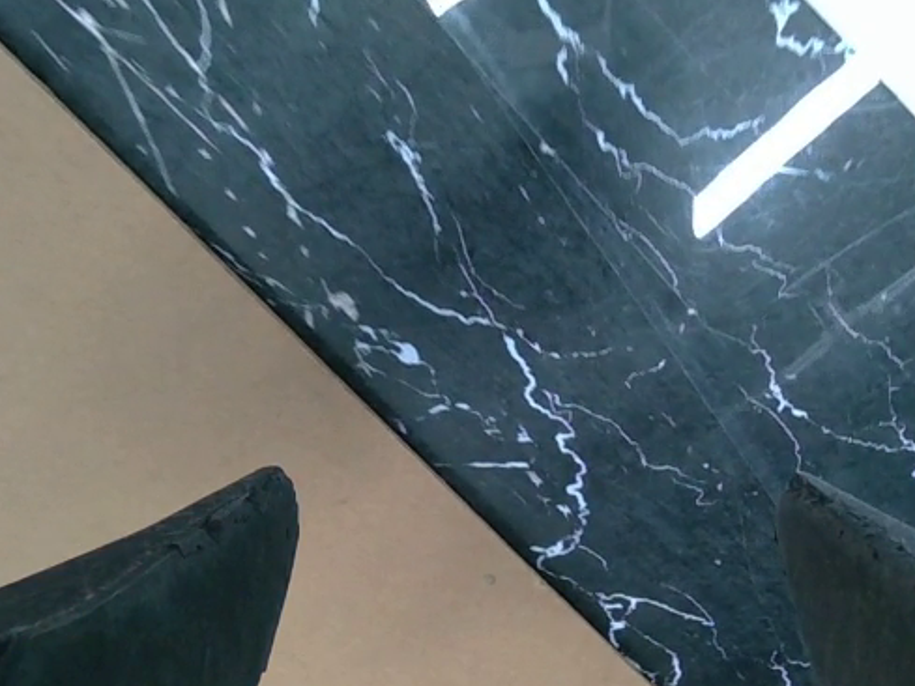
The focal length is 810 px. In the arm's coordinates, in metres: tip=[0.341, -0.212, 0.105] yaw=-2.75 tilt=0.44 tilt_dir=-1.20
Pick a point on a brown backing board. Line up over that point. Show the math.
Brown backing board: pixel (34, 376)
Spot straight below the gripper: (535, 324)
Offset right in the picture ≈ -0.144 m
Offset up in the picture ≈ -0.015 m
Picture right, in the arm's axes = (cos(yaw), sin(yaw)) = (cos(-2.75), sin(-2.75)) = (-0.924, -0.382)
Picture up, in the arm's axes = (-sin(yaw), cos(yaw)) = (0.382, -0.924)
Move = offset right * picture right + offset up * picture up = -0.144 * (-0.924, -0.382) + (-0.015) * (0.382, -0.924) = (0.127, 0.069) m
Target = tip + move = (0.341, -0.212) + (0.127, 0.069) = (0.468, -0.143) m
Distance to move = sqrt(0.127^2 + 0.069^2) = 0.145 m
Already lined up (within 0.02 m)? 0.145 >= 0.02, so no
